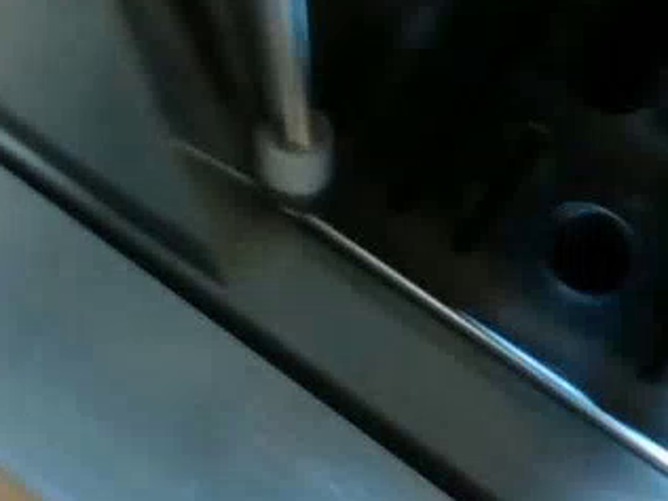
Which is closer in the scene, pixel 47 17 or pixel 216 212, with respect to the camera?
pixel 216 212

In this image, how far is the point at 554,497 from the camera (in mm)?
252

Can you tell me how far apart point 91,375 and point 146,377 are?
0.44 inches

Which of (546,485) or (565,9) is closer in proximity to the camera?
(546,485)

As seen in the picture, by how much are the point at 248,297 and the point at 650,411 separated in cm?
8.5

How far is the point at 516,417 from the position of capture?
256mm

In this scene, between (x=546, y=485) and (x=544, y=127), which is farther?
(x=544, y=127)

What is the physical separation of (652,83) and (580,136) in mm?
21

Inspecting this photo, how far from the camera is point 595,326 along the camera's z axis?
0.853 feet

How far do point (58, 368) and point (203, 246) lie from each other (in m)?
0.04

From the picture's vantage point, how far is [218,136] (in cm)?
23.7

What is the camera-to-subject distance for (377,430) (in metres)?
0.26

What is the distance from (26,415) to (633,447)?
122 mm

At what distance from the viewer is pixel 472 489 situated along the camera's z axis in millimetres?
256

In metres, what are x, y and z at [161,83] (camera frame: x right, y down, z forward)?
(-0.028, -0.027, 0.213)

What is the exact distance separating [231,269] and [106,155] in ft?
0.12

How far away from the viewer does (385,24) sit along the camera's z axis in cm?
27.1

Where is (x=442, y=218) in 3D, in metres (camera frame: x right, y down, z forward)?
(0.023, -0.007, 0.268)

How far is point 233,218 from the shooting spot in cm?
25.9

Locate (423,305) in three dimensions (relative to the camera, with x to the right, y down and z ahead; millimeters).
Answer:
(18, 11, 263)

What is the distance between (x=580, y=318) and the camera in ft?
0.85
